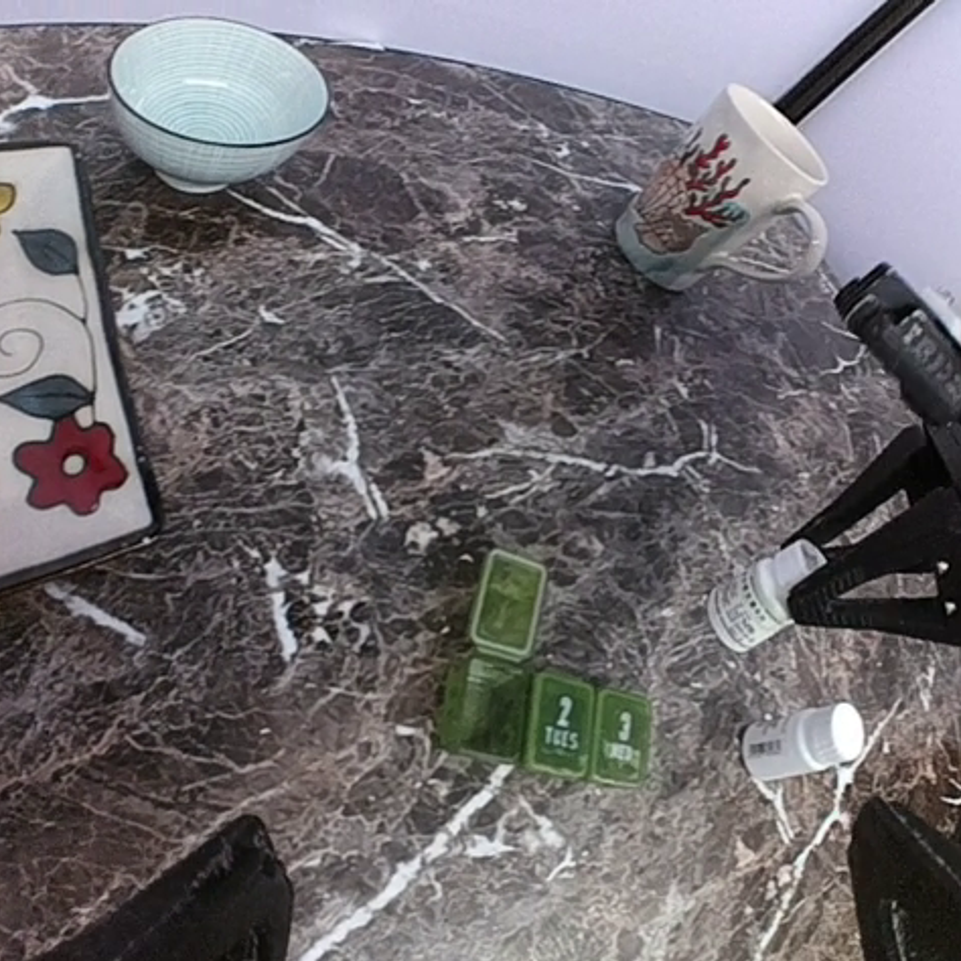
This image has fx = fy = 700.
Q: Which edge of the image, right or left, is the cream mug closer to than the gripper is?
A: right
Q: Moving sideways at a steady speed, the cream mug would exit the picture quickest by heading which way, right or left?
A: right
